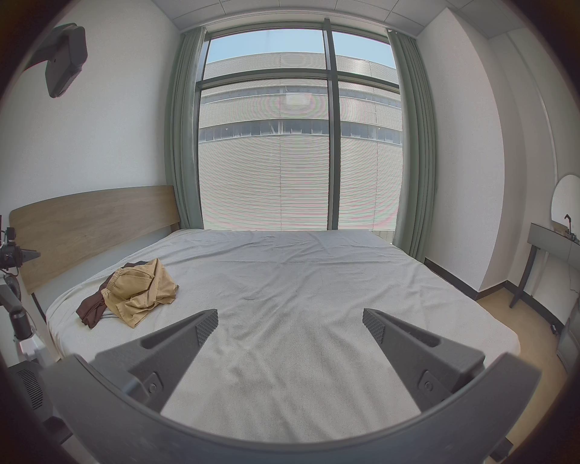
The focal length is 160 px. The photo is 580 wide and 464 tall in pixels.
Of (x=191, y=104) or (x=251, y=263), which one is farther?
(x=191, y=104)

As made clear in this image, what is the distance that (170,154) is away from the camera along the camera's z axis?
49.08 inches

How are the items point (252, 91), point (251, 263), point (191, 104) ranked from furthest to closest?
point (252, 91)
point (191, 104)
point (251, 263)

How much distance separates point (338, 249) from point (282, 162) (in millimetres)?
1012

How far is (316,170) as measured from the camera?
1500 mm

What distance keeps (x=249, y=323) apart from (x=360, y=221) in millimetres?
1428

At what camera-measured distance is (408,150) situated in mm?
1179

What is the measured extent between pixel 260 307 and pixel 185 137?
5.384 ft

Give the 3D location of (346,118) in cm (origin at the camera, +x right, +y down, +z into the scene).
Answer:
(55.9, -112.3, 128.7)

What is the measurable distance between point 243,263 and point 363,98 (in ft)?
6.304

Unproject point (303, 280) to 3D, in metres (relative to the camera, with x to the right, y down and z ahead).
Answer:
(0.059, 0.208, 0.658)

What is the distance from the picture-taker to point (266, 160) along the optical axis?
146.6 cm

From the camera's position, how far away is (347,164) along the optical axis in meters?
1.388

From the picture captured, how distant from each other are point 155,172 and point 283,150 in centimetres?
129.5

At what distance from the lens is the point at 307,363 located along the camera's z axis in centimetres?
30.0

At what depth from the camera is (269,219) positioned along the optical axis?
5.249 ft

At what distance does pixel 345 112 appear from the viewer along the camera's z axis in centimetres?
127.4

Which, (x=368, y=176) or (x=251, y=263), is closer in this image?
(x=251, y=263)

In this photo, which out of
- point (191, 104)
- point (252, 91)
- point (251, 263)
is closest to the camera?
point (251, 263)

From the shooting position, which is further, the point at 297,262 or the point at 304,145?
the point at 304,145

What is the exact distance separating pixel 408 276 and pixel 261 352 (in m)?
0.715

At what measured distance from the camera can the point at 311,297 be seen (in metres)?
0.547

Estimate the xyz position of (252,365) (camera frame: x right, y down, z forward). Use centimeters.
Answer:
(-8.7, 31.7, 29.6)
